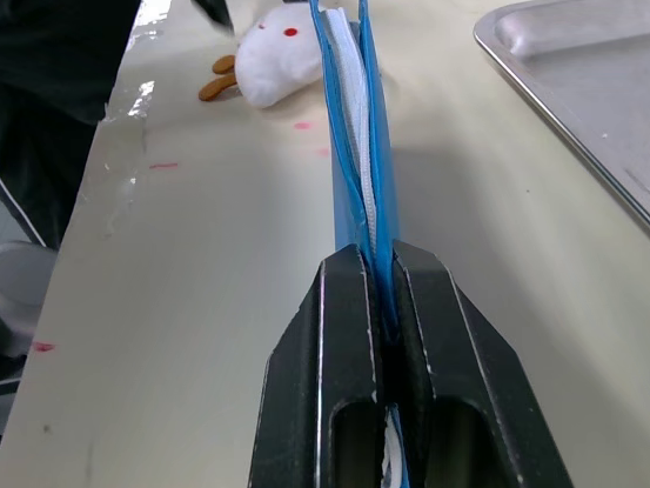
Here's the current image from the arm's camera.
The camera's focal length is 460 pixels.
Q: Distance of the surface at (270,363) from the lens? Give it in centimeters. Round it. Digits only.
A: 7
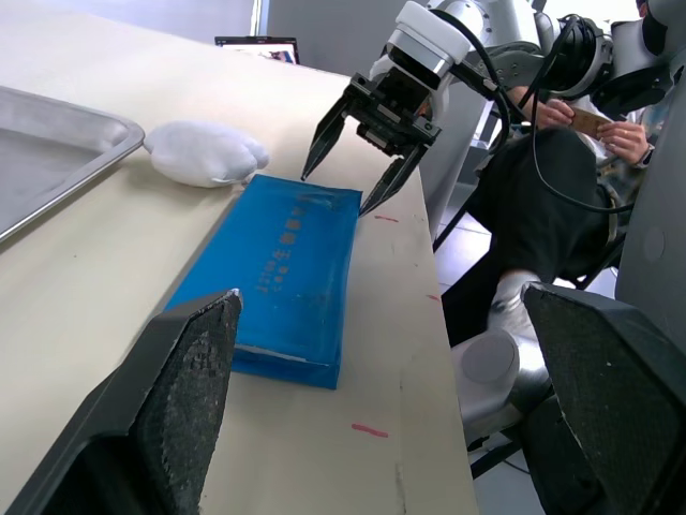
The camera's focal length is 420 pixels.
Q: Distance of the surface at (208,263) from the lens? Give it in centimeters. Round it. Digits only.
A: 23
